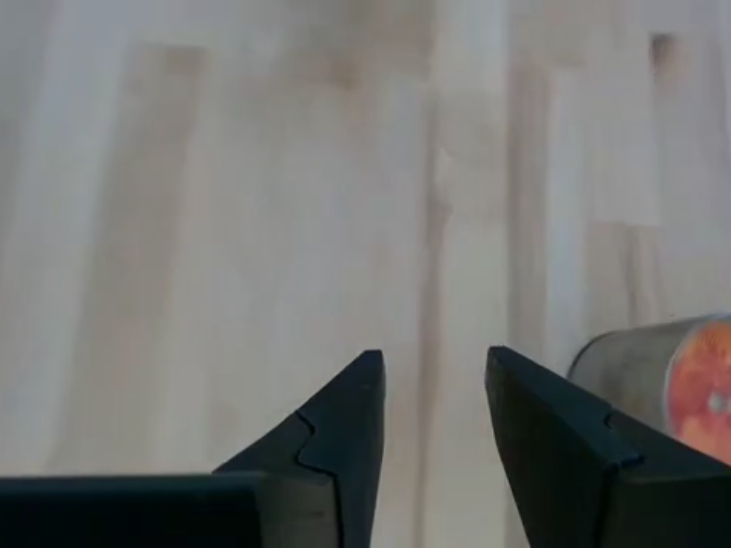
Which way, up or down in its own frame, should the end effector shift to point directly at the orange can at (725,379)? Down
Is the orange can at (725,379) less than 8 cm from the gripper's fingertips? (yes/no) No
